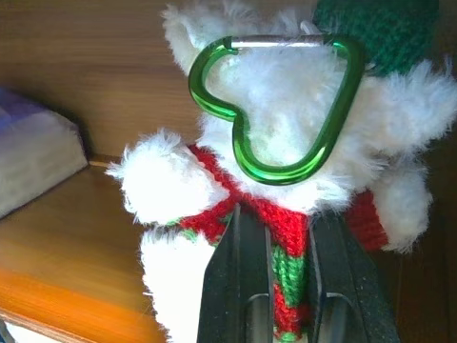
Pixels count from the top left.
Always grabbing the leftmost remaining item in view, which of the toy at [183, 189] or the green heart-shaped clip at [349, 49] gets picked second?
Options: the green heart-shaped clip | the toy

the green heart-shaped clip

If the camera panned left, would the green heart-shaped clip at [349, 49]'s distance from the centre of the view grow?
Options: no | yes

yes

